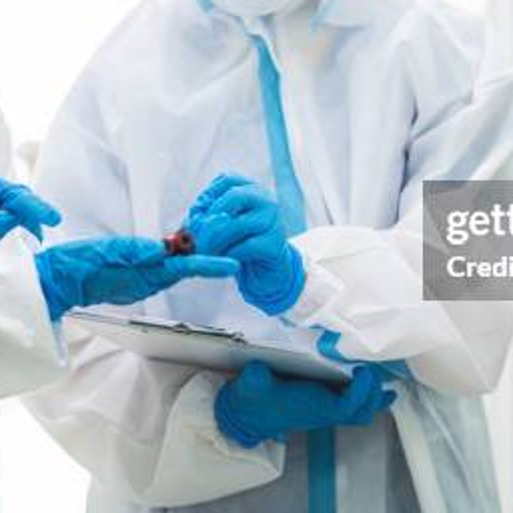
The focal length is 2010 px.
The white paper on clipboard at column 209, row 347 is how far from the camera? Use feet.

6.3ft.

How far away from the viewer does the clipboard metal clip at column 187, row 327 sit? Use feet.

6.0ft.

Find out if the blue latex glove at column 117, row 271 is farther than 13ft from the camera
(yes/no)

No.

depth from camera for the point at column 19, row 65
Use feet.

9.1ft.

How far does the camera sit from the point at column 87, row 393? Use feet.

6.8ft.

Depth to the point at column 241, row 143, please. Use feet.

7.0ft.

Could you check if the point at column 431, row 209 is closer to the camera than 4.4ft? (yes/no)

No.

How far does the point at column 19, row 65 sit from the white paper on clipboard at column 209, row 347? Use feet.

3.1ft.

